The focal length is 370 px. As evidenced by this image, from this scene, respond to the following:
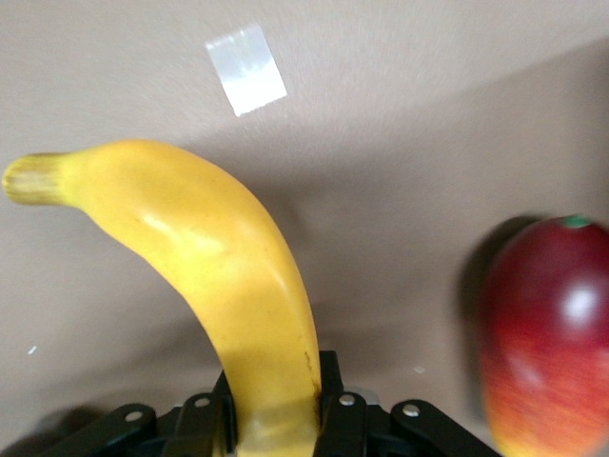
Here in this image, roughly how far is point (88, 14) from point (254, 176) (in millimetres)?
89

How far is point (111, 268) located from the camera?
171 mm

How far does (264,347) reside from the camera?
0.366ft

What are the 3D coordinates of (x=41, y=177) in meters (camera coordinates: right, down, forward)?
(-0.077, -0.016, 0.106)

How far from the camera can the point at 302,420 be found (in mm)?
122

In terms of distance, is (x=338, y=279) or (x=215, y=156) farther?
(x=338, y=279)

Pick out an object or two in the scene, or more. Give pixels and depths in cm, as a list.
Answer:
- banana (219, 257): 10.0 cm

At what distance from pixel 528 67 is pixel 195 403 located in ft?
0.64

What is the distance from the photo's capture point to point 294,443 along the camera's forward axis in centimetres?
12.4

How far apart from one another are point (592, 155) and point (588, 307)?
84 mm

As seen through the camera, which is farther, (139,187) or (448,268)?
(448,268)

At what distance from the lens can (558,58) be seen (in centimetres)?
16.6

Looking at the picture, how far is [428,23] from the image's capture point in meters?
0.16

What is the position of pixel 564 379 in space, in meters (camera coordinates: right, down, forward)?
(0.102, 0.058, 0.144)

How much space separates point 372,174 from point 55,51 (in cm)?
14.0

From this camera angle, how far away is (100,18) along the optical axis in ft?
0.47

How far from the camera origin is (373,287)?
0.612ft

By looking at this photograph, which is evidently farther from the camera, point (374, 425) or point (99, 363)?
point (99, 363)
